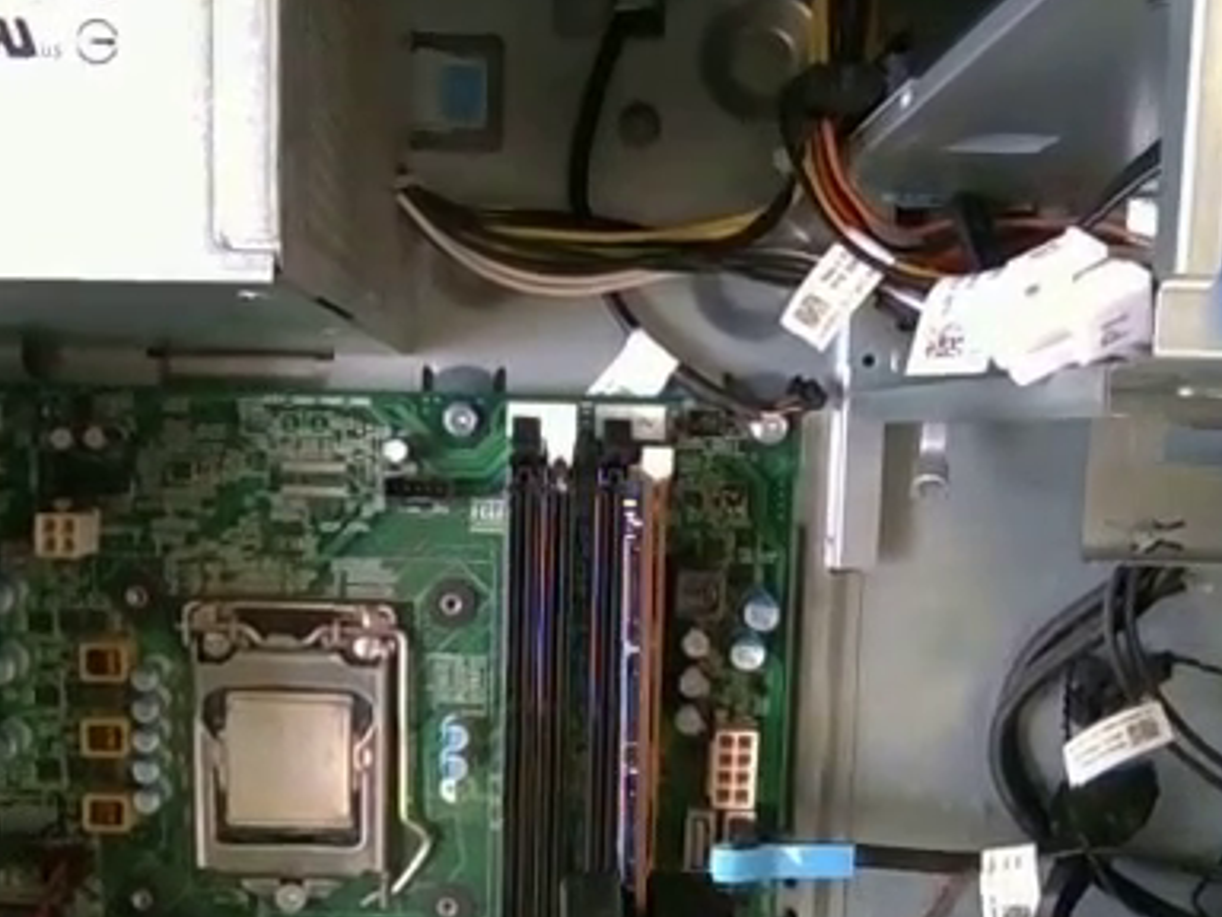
**Would the right arm have the shorter reach to the motherboard seen at x=243, y=705, if arms stood at the photo's left and right edges?**
No

**Would it be wrong to say the processor socket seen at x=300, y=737 is in the right half of the picture?**
Yes

